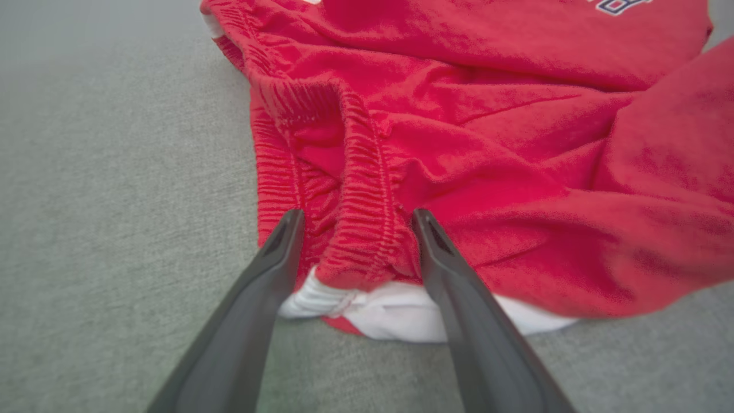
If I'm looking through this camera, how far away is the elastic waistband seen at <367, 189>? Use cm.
Around 9.8 centimetres.

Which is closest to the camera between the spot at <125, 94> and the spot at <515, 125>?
The spot at <515, 125>.

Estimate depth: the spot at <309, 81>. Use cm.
Around 11.3 centimetres.

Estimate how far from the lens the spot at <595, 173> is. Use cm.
Around 10.3 centimetres.

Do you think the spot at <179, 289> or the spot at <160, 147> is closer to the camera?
The spot at <179, 289>.

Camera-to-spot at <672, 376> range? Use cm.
Around 9.0 centimetres.

